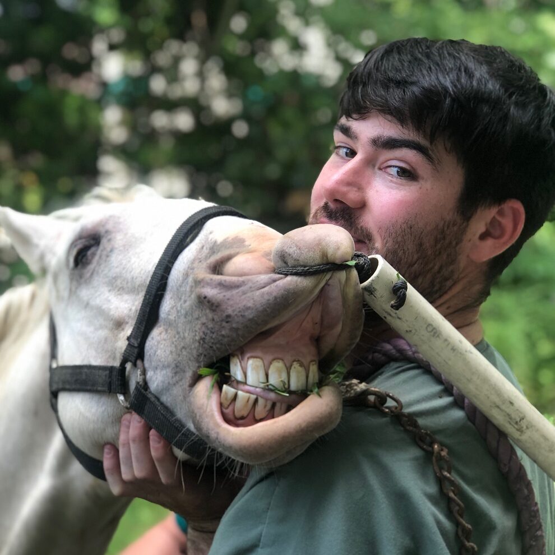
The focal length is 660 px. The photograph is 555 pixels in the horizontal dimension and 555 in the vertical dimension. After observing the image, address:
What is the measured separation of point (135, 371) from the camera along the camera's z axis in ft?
4.99

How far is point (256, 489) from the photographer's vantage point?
1.17m

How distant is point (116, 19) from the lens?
548cm

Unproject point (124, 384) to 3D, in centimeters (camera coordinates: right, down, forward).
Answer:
(-36, 25, 155)

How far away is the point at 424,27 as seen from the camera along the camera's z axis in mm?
4336

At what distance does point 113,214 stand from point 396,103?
2.75ft

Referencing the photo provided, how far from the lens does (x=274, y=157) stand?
18.1 feet

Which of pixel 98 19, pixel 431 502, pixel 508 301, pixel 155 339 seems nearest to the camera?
pixel 431 502

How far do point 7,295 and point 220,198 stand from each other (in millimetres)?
3564

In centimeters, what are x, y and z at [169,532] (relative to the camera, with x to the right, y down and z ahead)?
(-34, 79, 204)

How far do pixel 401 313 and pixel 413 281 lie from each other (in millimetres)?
322

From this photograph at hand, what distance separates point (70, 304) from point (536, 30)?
381 centimetres

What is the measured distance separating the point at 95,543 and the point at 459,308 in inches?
53.9

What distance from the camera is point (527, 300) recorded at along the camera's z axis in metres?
4.24

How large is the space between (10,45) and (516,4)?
13.2 ft

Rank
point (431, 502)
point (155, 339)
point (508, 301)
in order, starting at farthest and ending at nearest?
point (508, 301), point (155, 339), point (431, 502)

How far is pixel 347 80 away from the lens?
1.58 metres

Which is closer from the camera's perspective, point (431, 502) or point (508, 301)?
point (431, 502)

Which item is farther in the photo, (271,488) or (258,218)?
(258,218)

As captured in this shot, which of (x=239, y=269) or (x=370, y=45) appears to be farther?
(x=370, y=45)

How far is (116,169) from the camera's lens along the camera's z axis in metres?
5.75

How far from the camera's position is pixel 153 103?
5.81 m

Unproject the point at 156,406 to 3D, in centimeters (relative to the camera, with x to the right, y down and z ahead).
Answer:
(-26, 28, 142)
